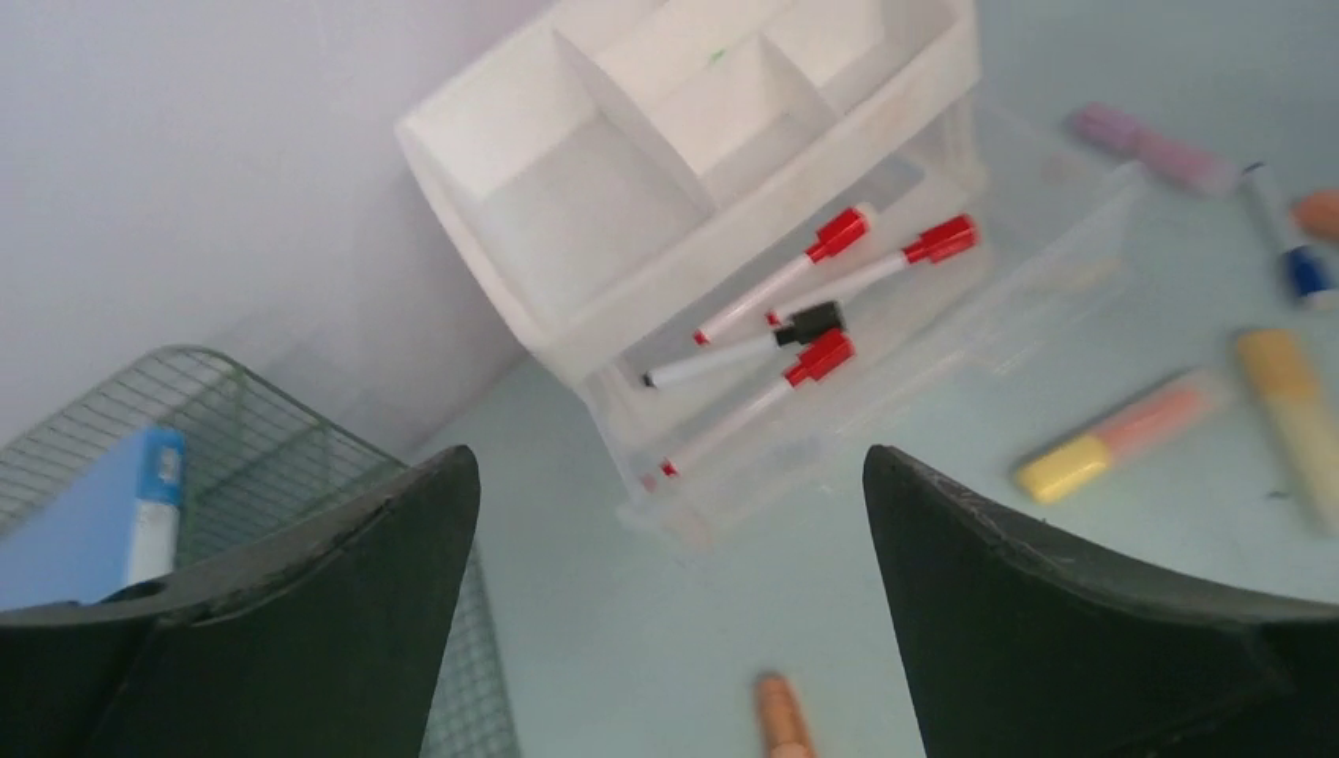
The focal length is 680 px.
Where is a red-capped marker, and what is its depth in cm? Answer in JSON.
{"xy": [843, 229], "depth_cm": 33.8}
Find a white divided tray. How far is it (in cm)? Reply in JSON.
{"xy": [662, 125], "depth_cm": 30.2}
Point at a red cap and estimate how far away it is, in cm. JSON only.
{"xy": [951, 237], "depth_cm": 31.3}
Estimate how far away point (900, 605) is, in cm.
12.5
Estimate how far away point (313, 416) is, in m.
0.508
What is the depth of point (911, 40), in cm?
30.1
